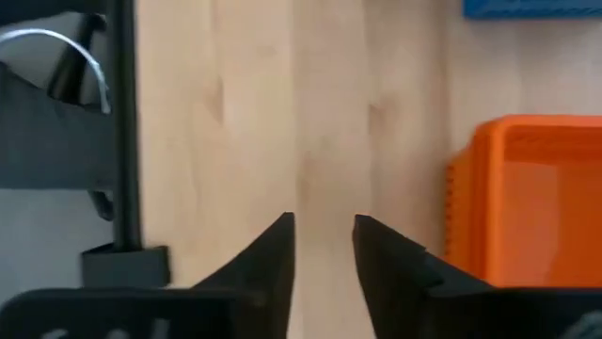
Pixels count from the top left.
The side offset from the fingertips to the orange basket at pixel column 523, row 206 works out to 12cm to the right.
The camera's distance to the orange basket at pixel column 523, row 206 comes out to 18cm.
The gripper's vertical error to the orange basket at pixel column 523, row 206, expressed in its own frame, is 3cm down.
